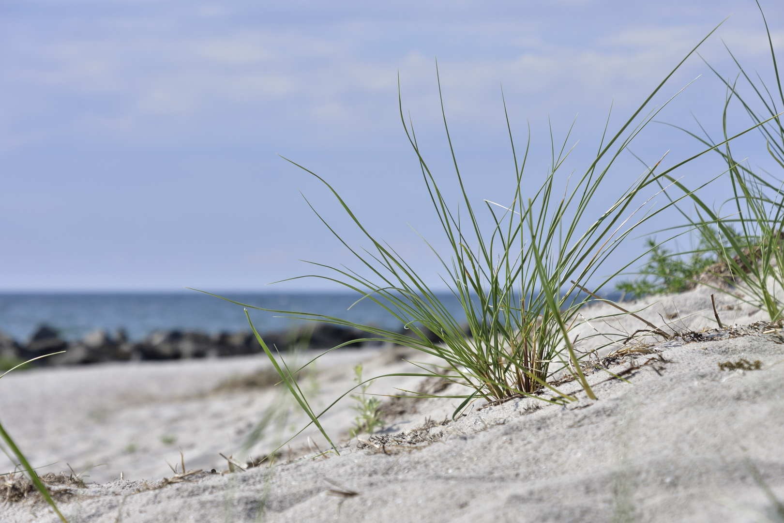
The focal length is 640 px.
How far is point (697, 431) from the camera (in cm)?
57.5
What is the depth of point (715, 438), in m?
0.560
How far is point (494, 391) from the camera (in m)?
0.772
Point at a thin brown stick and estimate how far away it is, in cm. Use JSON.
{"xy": [625, 311], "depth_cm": 79.8}
